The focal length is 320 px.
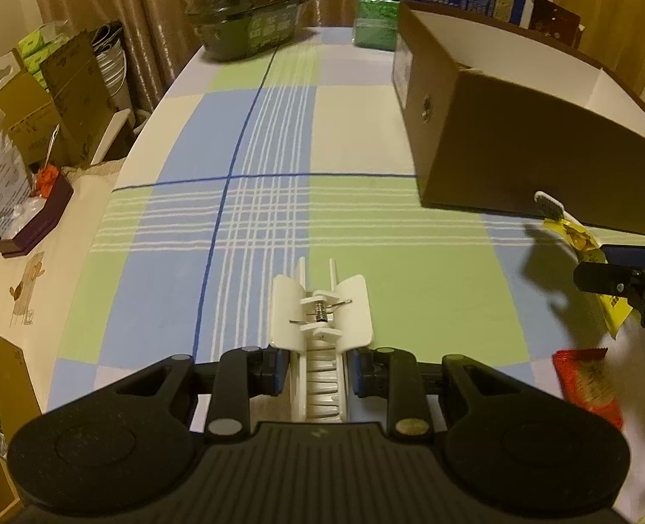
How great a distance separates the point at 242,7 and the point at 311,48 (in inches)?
5.74

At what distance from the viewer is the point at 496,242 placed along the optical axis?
236 mm

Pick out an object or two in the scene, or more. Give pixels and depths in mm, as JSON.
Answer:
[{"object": "white hair clip", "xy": [321, 328], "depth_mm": 126}]

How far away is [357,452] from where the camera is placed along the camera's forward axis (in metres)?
0.054

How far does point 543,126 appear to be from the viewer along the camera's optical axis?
0.170 m

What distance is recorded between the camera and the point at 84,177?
698mm

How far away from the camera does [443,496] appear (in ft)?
0.133

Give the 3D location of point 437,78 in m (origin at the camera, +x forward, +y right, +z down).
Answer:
(0.192, 0.084, -0.132)

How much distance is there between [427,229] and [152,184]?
25.2cm

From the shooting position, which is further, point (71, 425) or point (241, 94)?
point (241, 94)

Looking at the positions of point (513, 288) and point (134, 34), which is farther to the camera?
point (134, 34)

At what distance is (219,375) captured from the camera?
8.5cm

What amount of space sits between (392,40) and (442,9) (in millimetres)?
148

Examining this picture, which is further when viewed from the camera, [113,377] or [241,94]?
[241,94]

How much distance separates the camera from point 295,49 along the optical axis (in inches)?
17.35

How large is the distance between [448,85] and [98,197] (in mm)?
801

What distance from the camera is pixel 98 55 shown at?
0.815m

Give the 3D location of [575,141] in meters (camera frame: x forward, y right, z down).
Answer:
(0.172, 0.192, -0.090)
